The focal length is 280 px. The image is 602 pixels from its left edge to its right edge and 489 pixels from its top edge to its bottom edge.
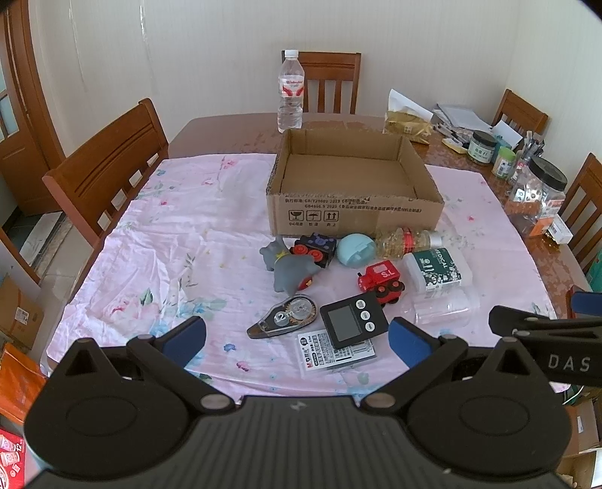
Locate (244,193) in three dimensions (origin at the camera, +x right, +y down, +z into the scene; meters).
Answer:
(-0.094, -0.107, 0.489)

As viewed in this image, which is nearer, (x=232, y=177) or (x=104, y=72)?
(x=232, y=177)

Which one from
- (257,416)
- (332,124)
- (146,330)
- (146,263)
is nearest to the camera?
(257,416)

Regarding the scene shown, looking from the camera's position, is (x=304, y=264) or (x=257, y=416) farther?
(x=304, y=264)

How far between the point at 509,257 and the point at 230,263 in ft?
1.517

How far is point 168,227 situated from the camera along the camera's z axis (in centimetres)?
42.9

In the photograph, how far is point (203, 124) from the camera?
0.744 metres

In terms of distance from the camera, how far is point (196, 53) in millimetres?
1104

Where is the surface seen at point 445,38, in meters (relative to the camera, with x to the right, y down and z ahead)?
(0.773, -1.118, 0.979)

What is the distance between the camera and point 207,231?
41.8 cm

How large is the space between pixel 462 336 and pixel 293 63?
641 mm

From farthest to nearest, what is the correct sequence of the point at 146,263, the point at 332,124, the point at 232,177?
1. the point at 332,124
2. the point at 232,177
3. the point at 146,263

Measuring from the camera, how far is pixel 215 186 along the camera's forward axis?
1.664 feet

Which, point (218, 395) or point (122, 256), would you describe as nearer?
point (218, 395)

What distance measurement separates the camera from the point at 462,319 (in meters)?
0.315

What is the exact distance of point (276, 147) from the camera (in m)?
0.623

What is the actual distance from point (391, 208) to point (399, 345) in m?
0.275

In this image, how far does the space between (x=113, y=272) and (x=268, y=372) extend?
0.285 m

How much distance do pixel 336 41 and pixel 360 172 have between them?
104.7 cm

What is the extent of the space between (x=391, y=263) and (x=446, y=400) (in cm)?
30.6

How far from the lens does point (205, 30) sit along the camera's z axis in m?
1.014

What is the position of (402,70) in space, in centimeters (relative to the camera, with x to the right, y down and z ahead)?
(55.1, -95.6, 116.8)

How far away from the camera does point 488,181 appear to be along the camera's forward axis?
1.806 ft
